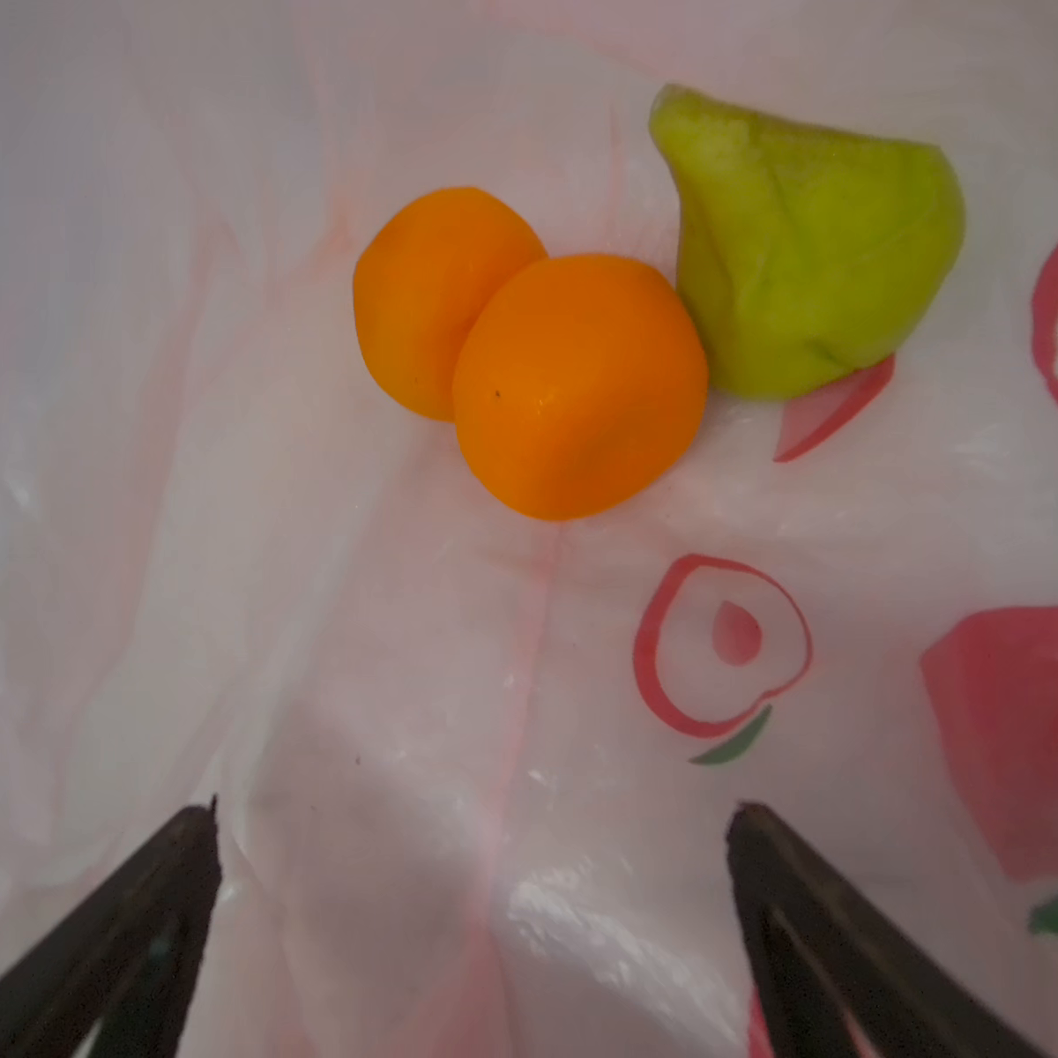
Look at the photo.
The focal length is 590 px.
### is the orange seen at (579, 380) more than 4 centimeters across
Yep

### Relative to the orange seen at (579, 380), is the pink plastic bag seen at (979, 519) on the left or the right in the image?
Right

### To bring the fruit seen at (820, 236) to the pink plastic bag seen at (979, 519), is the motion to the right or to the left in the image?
Right

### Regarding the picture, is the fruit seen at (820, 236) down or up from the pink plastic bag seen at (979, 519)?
Up

